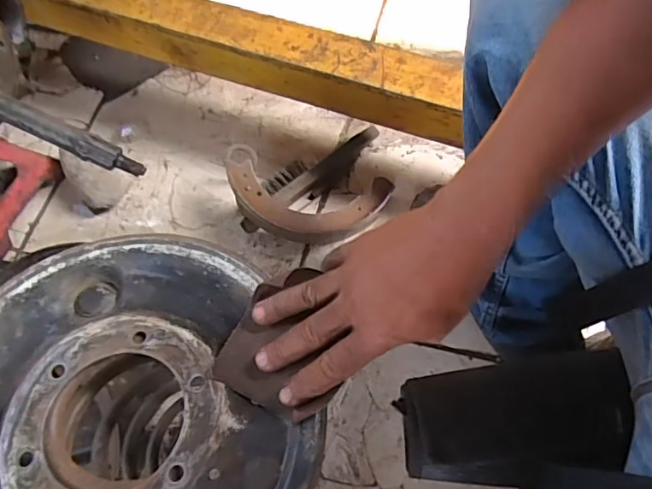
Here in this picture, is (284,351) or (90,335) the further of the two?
(90,335)

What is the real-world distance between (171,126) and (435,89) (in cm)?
43.4

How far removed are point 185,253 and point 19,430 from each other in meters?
0.156

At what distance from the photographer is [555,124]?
27.9cm

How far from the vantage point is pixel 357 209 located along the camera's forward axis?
711mm

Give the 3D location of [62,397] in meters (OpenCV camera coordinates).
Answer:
(-0.177, 0.103, 0.369)

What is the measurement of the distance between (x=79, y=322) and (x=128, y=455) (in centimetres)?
17.3

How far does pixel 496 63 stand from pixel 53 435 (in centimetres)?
39.2

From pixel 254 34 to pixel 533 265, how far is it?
0.446m

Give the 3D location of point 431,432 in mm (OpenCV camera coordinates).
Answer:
(89, 159, 438)

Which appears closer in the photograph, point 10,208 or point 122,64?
point 10,208

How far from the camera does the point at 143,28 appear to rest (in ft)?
2.329

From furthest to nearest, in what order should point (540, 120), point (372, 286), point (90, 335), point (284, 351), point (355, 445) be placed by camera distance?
point (355, 445) > point (90, 335) > point (284, 351) > point (372, 286) > point (540, 120)

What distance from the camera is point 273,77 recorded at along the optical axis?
26.82 inches

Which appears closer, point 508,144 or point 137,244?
point 508,144

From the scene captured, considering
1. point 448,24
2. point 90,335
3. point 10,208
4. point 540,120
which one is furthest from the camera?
point 448,24

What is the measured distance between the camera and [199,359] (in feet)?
1.223

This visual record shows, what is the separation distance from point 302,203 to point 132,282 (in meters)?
0.377

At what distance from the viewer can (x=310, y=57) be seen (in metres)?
0.652

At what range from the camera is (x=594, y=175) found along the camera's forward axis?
342mm

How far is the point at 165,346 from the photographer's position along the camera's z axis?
1.242 ft

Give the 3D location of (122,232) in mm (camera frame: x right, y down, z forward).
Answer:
(-289, -18, 771)

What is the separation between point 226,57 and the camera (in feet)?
2.257
